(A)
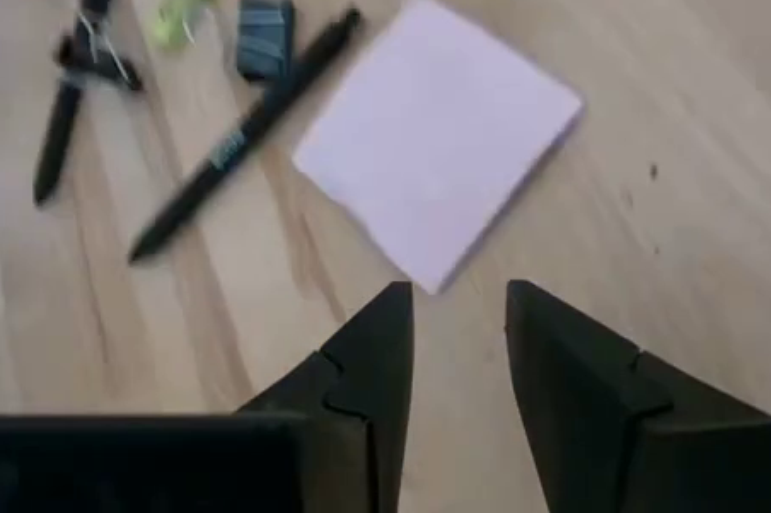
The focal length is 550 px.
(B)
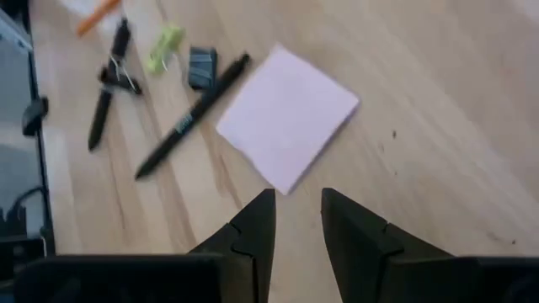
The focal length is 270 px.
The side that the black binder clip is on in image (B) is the left.
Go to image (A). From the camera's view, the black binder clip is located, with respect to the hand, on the left.
